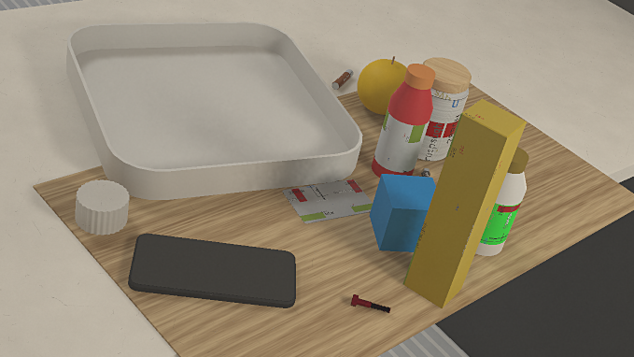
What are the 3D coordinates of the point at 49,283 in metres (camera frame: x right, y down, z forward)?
(-0.223, 0.087, 0.756)

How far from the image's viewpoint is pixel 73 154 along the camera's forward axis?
90.1 centimetres

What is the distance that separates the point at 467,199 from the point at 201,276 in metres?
0.239

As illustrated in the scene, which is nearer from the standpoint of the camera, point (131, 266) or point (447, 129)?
point (131, 266)

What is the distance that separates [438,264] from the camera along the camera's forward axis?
31.50 inches

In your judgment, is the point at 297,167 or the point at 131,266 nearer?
the point at 131,266

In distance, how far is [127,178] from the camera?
0.854 m

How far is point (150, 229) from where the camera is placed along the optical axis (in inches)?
32.70

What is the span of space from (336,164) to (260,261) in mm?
165

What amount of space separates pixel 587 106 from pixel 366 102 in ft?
1.135

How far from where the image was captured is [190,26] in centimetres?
109.1

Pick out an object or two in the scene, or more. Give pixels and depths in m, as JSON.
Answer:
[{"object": "tray", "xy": [207, 108], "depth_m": 1.005}, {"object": "card", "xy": [329, 201], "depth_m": 0.916}, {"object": "bottle", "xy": [405, 123], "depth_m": 0.921}, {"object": "box", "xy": [463, 200], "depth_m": 0.756}]

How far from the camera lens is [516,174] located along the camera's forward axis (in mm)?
848

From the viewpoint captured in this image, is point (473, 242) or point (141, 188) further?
point (141, 188)

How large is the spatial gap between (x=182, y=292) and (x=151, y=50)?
0.412 m

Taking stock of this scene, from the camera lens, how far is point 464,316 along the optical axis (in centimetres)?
202.2

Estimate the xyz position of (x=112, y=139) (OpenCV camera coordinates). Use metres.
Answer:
(-0.209, -0.040, 0.924)

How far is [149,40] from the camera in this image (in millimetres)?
1081
